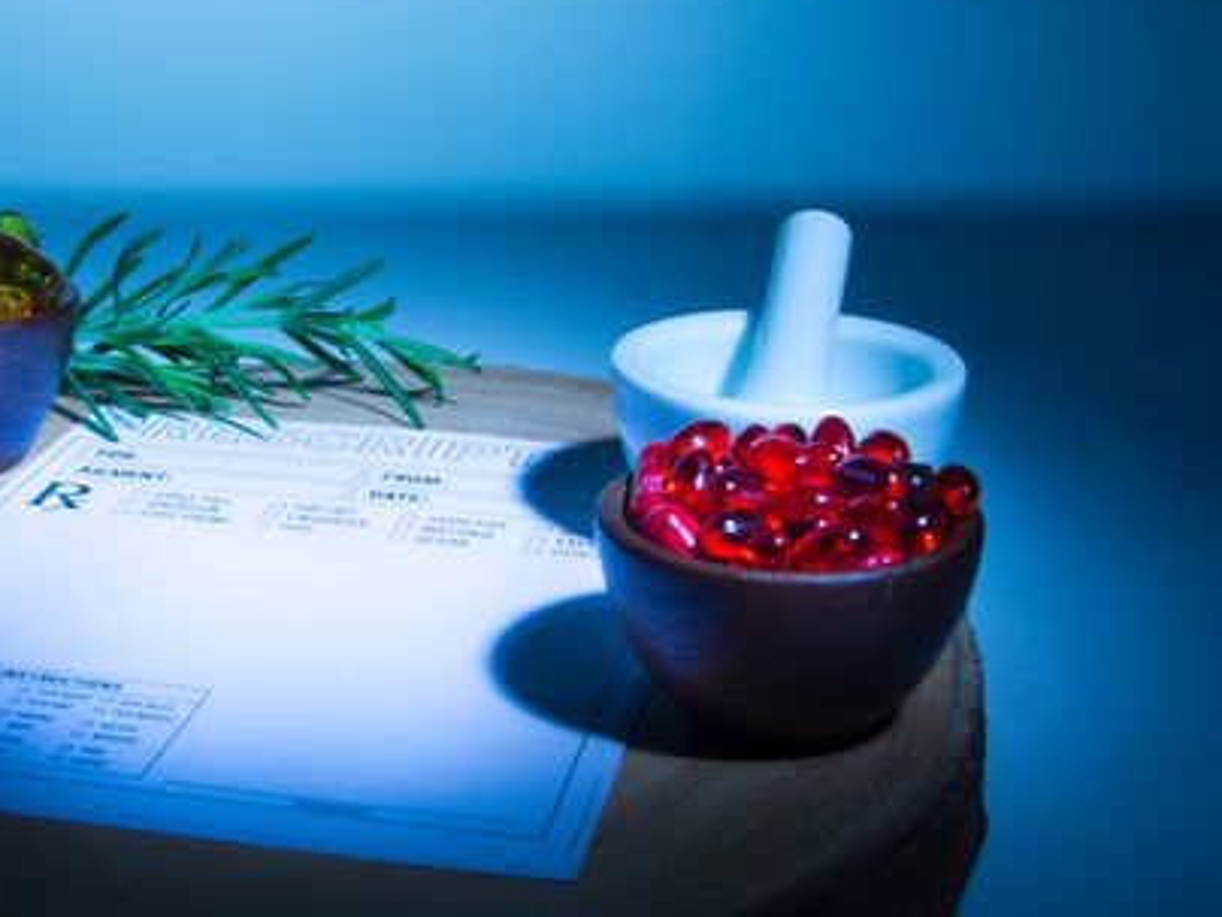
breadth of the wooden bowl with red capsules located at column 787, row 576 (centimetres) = 5.6
